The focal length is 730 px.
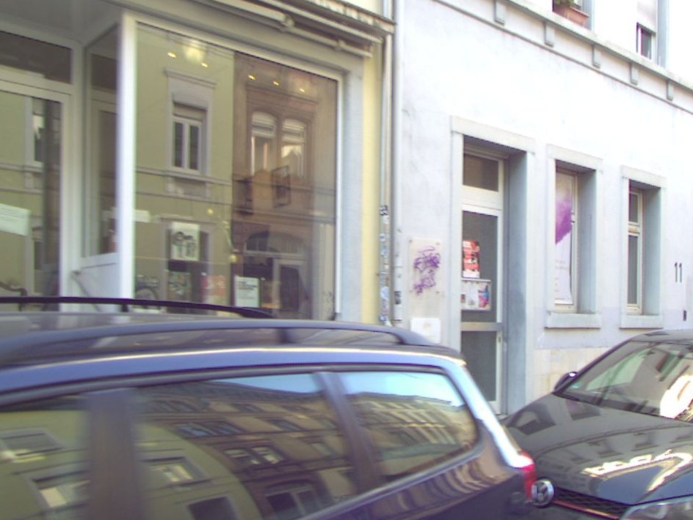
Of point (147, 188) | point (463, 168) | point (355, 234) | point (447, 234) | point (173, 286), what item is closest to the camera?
point (173, 286)

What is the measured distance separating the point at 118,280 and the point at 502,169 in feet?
17.0

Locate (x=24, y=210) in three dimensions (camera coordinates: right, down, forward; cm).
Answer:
(-266, -38, 606)

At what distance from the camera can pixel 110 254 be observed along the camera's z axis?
5.80 m

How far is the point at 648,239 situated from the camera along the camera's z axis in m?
11.2

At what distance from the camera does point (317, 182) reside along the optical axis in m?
7.45

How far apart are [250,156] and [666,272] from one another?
650 cm

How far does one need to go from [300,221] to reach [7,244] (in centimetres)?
475

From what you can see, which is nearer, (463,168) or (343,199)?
(343,199)

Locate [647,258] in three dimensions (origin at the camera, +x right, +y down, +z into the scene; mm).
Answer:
(4611, -16, 11141)

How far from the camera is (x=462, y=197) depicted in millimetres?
8047

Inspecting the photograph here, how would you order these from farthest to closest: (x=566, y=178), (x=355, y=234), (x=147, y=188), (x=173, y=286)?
(x=147, y=188)
(x=566, y=178)
(x=355, y=234)
(x=173, y=286)

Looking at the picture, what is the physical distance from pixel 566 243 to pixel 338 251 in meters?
4.09

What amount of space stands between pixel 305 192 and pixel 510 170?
2.64 metres

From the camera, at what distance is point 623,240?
33.6 feet

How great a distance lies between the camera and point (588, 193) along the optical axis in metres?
9.95

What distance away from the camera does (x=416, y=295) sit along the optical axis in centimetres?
752

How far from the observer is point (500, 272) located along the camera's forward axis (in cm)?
899

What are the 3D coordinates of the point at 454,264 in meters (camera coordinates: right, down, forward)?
(1.17, 0.05, 7.90)

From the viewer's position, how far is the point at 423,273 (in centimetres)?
762

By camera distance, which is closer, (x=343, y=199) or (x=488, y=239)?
(x=343, y=199)

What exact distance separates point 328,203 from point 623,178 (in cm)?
509

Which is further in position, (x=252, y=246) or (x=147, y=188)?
(x=147, y=188)
